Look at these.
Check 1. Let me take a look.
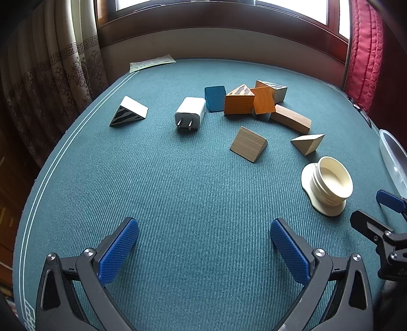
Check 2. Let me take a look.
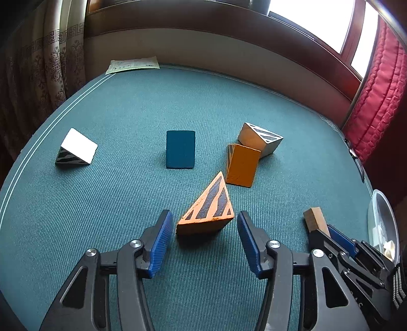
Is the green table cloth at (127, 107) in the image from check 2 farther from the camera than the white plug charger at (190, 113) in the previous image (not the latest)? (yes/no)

Yes.

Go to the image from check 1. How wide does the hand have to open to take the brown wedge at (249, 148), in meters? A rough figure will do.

0.03 meters.

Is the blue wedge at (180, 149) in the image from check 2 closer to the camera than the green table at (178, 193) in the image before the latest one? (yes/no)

No.

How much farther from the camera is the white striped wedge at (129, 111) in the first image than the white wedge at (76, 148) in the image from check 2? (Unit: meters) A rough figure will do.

0.06 meters.

